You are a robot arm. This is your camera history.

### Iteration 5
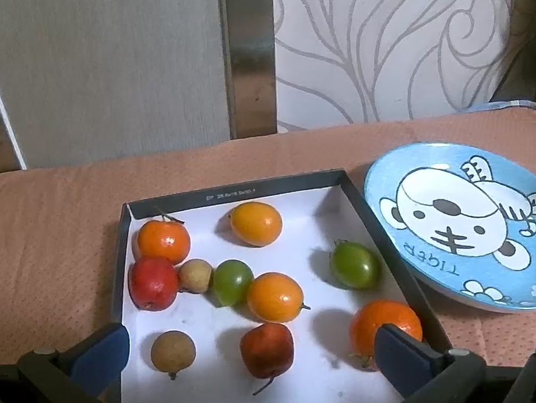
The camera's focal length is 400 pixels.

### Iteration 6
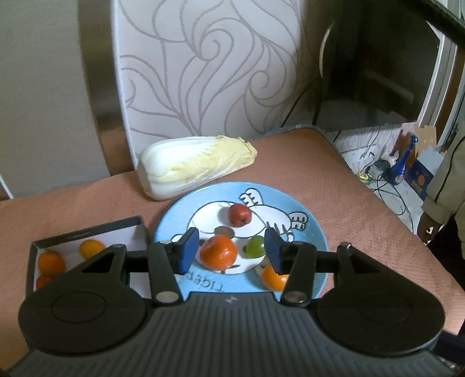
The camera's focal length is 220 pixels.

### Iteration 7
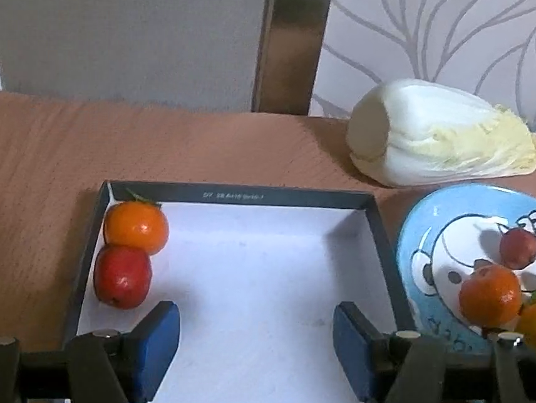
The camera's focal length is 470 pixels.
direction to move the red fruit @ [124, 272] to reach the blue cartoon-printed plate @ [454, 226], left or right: right
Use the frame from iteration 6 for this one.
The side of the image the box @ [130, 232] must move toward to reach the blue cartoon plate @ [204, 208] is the right.
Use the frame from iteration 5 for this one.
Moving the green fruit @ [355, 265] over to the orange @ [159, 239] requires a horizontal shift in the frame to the left.
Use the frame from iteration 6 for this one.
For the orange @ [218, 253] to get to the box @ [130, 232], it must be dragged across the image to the left.
